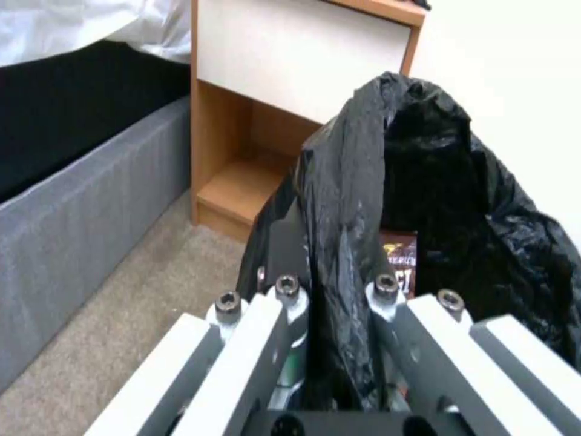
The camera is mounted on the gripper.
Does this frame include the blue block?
No.

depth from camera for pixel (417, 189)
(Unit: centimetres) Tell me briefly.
From the viewpoint of this photo, pixel (417, 189) is 20 centimetres away.

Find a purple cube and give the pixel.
The camera can't see the purple cube from here.

